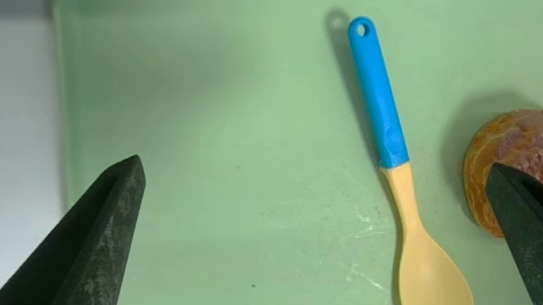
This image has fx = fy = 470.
Prompt: In terms of distance from the camera, does point (x=69, y=301) exceed point (x=527, y=234)? Answer yes or no.
Response: no

Prompt: Quick one: depth of point (x=394, y=44)? Report lengths in inches. Digits only.
Response: 10.0

Prompt: Is the camera more than 24 in away from point (x=355, y=11)? Answer yes or no.
Response: no

Prompt: How far is point (x=131, y=167) from where the picture was taken? Report lengths in inches. Digits only.
Response: 4.5

Prompt: Now find how far point (x=527, y=234) is from point (x=355, y=11). Report lengths in inches. Digits only.
Response: 6.9

Prompt: Need depth of point (x=476, y=281) from the camera. Report lengths in inches. Digits only.
Response: 10.6

Prompt: Checking: how far is point (x=231, y=105) from my camera right now? Report lengths in inches. Digits only.
Response: 9.5

Prompt: How far is it from point (x=69, y=301) over to point (x=131, y=167)? Report lengths in inches. Digits only.
Response: 1.8

